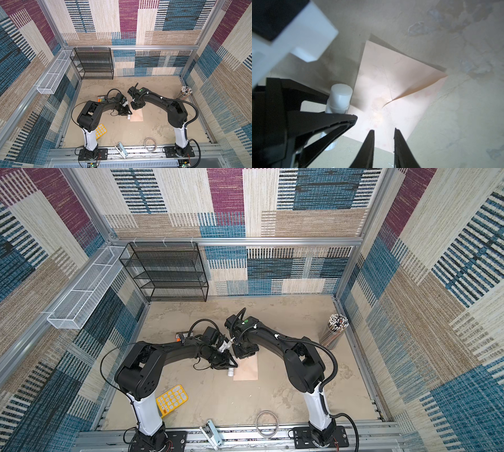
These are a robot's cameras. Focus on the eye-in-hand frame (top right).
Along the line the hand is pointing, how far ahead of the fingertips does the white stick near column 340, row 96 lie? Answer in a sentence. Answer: The approach-axis offset between the TCP and the white stick near column 340, row 96 is 1.0 inches.
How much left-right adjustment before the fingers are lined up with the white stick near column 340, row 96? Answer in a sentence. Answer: Relative to the jaws, the side-to-side position of the white stick near column 340, row 96 is 1.9 inches left.
